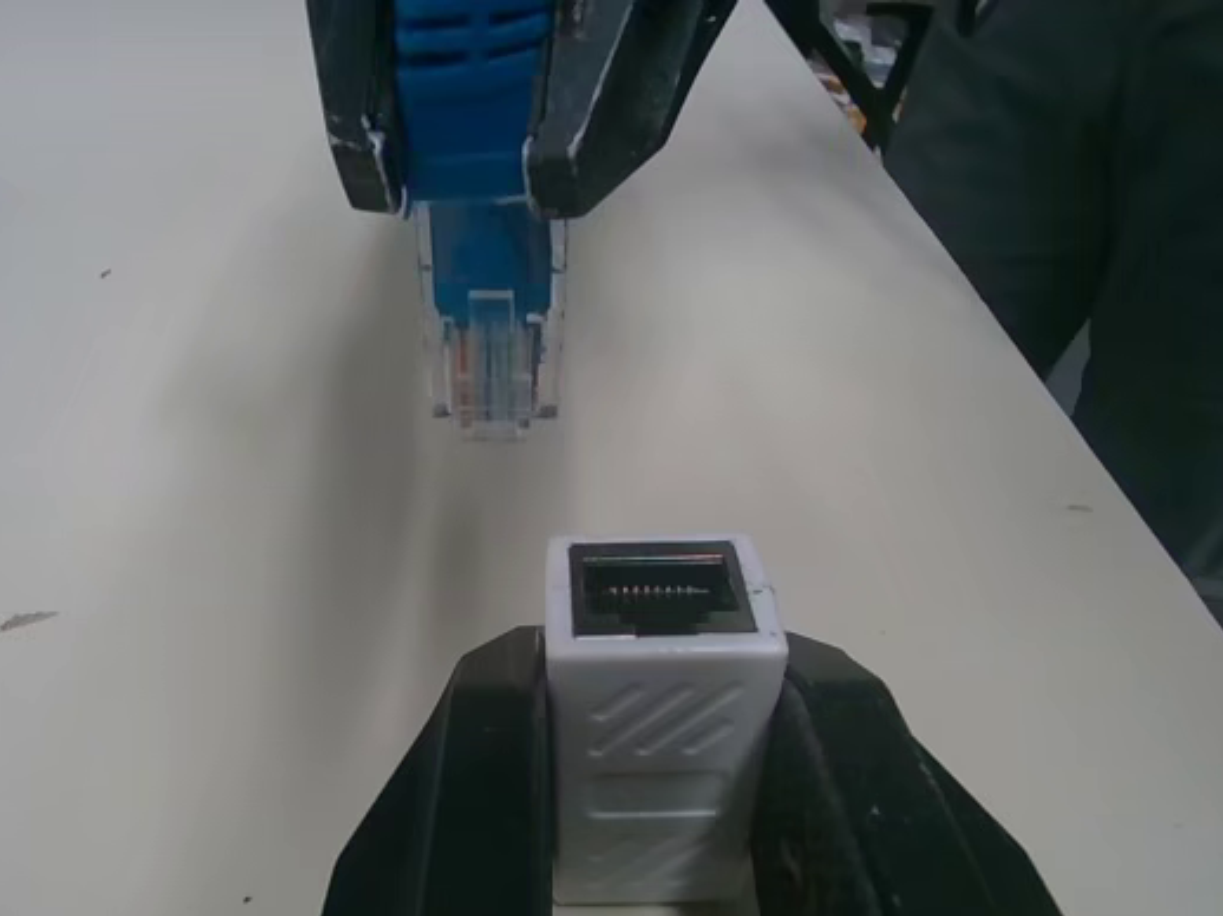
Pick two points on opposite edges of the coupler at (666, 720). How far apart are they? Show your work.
Physical size ≈ 3.7 cm
Opposite edges: (666, 537), (666, 903)
Size in the image = 903 − 537 = 366 px
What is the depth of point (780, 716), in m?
0.079
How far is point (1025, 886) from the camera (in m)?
0.062
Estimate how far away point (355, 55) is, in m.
0.078
